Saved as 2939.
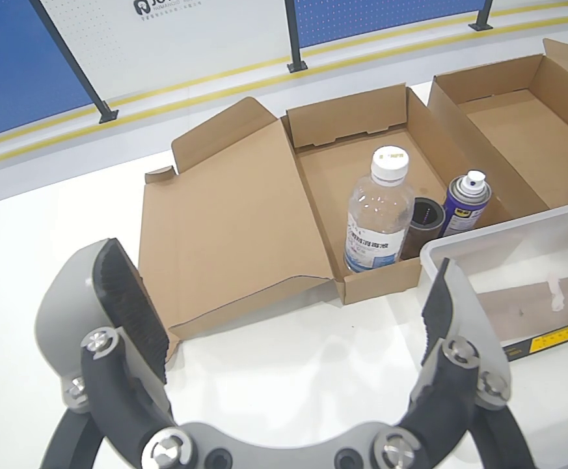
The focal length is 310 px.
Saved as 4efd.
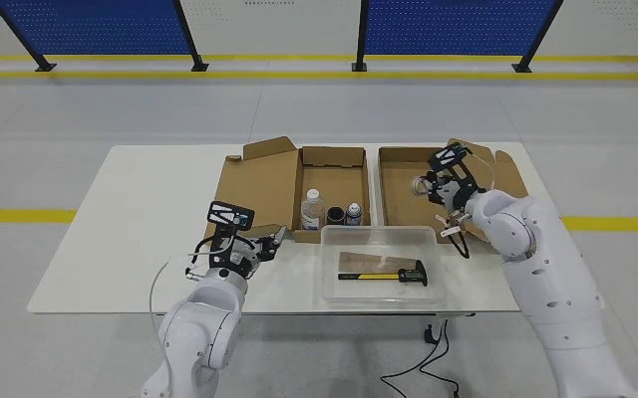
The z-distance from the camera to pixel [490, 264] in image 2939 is 37 cm.
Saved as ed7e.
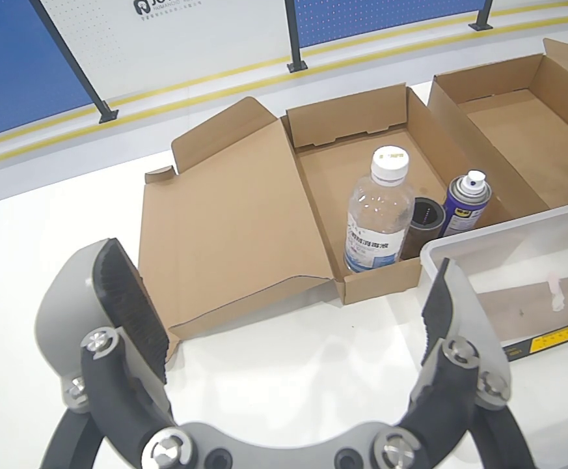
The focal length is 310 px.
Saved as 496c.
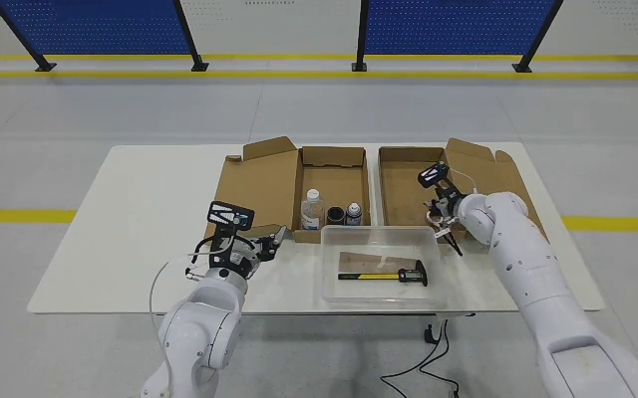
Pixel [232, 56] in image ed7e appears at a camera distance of 228 cm.
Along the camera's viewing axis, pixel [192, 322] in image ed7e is 34 cm out.
